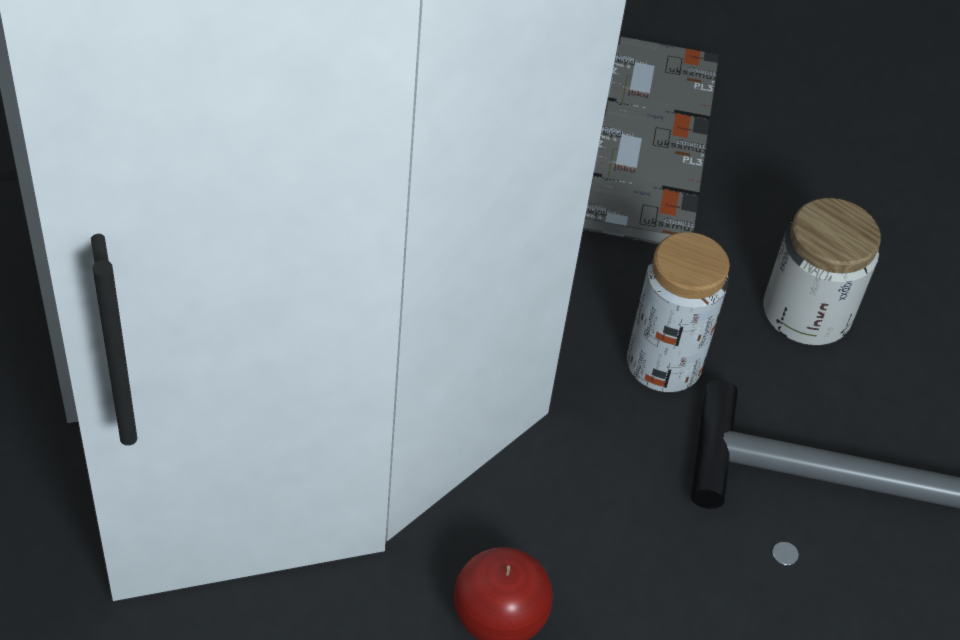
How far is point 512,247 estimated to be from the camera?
116.1 cm

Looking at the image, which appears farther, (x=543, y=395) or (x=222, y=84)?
(x=543, y=395)

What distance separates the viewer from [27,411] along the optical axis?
4.505 ft

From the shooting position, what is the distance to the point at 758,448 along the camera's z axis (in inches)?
54.16

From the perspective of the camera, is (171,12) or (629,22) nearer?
(171,12)

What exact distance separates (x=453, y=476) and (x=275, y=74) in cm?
52.3

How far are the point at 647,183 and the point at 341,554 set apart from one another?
1.548 feet

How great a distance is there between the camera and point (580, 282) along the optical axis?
1500mm

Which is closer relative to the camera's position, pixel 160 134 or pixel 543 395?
pixel 160 134

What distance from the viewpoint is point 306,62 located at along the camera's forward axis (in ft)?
2.925

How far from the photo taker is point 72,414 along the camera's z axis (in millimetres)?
1358

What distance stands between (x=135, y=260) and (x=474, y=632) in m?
0.422

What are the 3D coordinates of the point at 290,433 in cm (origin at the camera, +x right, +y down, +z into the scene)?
(-12.8, 7.7, 115.7)

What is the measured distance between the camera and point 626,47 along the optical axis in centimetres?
166.6

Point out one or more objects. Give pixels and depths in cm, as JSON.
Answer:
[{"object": "jar", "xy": [822, 271], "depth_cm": 140.2}]

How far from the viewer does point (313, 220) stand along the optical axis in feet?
3.252

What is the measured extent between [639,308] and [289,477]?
1.133 feet

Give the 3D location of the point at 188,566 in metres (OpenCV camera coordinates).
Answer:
(-0.215, 0.182, 1.261)
